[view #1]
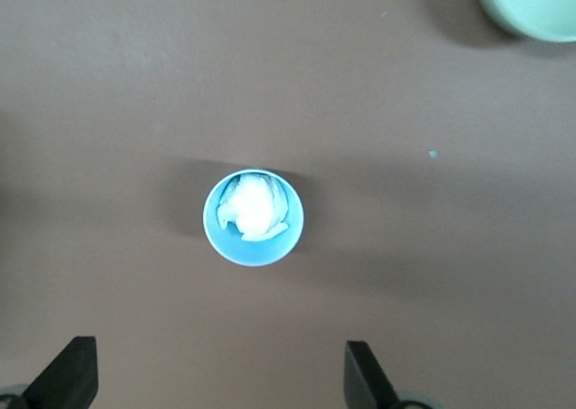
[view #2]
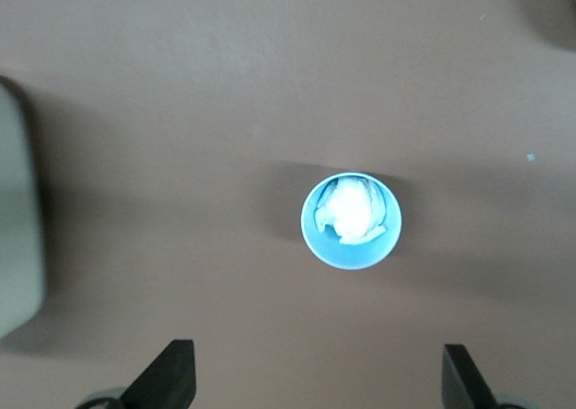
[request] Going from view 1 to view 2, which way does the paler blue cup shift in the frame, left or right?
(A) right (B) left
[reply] (A)
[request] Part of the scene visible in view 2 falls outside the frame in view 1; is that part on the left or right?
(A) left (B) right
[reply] (A)
